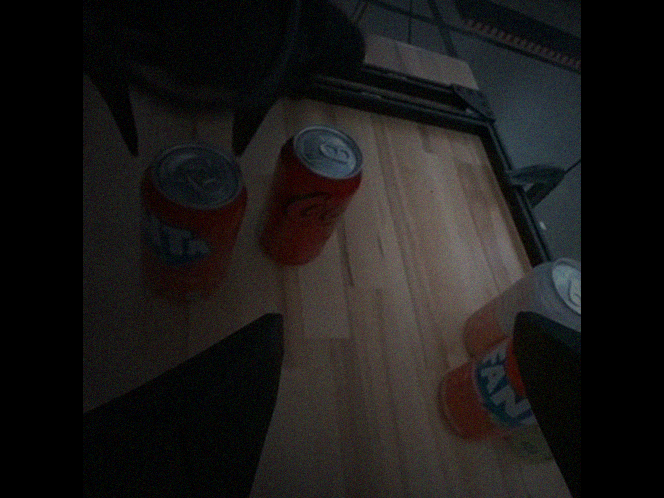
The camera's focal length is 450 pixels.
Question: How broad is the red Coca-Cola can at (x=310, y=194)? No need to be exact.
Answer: 60 millimeters

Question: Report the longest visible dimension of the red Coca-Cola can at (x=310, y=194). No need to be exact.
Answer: 127 millimeters

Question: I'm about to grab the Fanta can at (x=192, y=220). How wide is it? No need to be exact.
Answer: 62 millimeters

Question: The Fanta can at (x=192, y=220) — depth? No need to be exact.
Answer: 276 millimeters

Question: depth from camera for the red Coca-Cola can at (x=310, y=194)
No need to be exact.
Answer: 328 millimeters

